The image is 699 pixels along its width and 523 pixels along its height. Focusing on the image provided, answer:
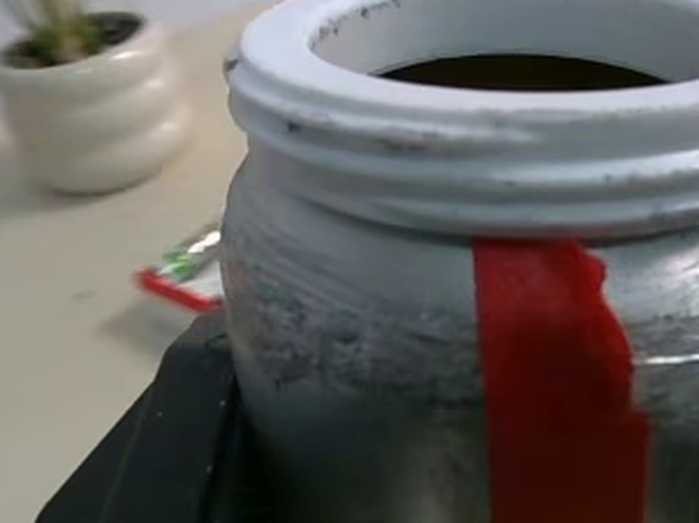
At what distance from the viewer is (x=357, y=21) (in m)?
0.073

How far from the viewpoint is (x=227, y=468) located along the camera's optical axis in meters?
0.068

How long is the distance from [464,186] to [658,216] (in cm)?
1.2

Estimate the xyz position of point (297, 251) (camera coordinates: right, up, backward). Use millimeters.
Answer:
(-3, 1, -61)

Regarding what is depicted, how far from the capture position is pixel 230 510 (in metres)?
0.067

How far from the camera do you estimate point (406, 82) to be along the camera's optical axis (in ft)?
0.253

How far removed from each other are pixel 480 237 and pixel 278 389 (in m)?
0.019

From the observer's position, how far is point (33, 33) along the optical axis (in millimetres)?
535

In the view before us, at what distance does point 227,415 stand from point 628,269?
33 mm

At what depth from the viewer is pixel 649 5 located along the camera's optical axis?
2.79 inches

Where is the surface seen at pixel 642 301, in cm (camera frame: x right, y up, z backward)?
(1.8, -0.2, -5.5)

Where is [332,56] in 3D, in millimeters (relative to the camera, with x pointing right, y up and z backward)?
(-1, 16, -71)

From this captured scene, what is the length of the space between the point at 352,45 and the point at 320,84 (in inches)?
0.61

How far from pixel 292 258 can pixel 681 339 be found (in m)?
0.025

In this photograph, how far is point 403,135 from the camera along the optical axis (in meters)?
0.054

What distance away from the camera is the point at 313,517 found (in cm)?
6.9

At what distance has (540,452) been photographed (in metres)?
0.058
